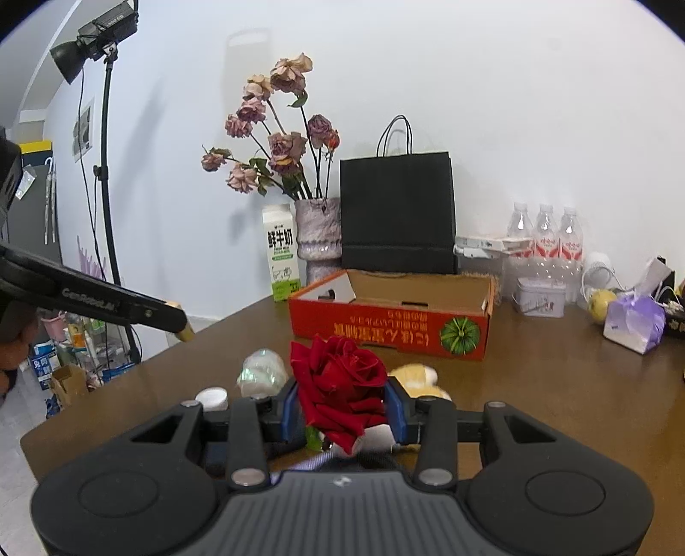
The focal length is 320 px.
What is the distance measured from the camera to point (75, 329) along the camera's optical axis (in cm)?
142.4

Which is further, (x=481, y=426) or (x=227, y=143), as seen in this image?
(x=227, y=143)

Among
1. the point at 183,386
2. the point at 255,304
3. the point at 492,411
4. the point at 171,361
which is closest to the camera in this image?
the point at 492,411

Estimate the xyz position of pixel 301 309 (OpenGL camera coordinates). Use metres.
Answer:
(-0.072, -0.002, -0.538)

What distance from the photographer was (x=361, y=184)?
2.209 ft

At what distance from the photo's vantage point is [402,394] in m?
0.113

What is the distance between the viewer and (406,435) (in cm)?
9.6

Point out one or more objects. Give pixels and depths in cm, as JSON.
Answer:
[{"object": "red rose", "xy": [341, 385], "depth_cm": 12.4}]

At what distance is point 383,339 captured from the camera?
487 millimetres

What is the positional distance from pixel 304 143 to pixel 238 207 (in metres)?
0.428

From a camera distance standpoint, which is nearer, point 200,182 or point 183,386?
point 183,386

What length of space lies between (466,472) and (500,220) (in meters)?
0.614

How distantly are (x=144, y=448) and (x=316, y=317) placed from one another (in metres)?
0.472

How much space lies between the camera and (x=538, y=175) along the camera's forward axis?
1.940 feet

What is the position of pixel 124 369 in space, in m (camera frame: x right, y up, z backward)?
(-1.194, -0.331, -1.413)

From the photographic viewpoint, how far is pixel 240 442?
6.9 cm

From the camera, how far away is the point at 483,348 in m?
0.418

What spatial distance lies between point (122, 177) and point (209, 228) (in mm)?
727
